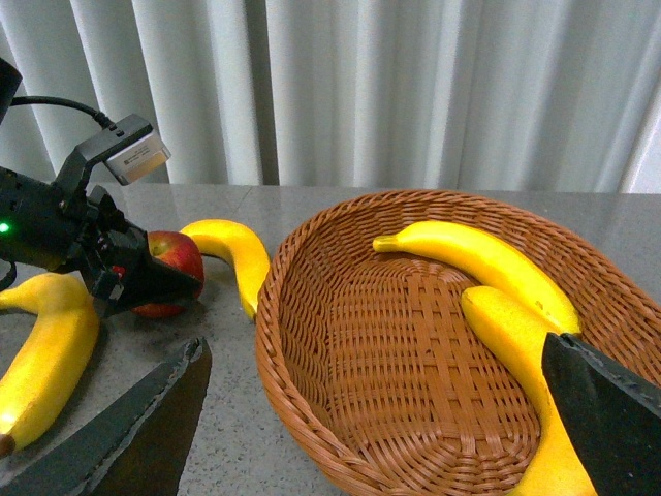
- the surface at (607, 367) observed depth (cm): 8.3
- nearest to cam (the surface at (379, 458)|the surface at (16, 347)): surface at (379, 458)
- Euclidean distance the surface at (515, 259) to the surface at (607, 367) (cm): 27.8
- deeper object, the surface at (513, 274) vs the surface at (80, 398): surface at (513, 274)
